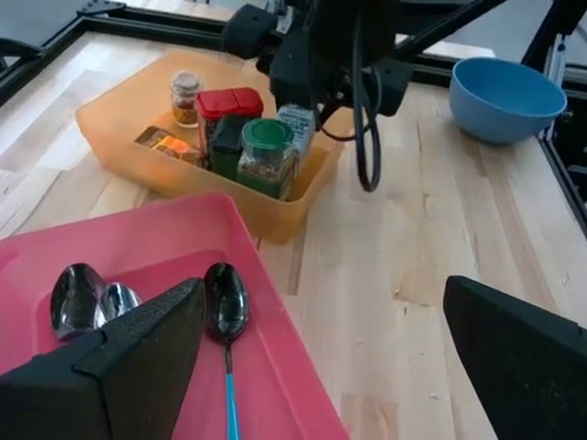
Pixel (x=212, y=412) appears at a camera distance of 28.7 centimeters.
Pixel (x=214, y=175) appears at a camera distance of 35.7 centimeters.
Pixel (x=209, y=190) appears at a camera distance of 37.6 centimeters.
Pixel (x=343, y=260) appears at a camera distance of 39.4 centimeters.
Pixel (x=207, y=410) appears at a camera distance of 28.7 centimeters.
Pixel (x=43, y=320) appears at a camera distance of 31.7 centimeters.
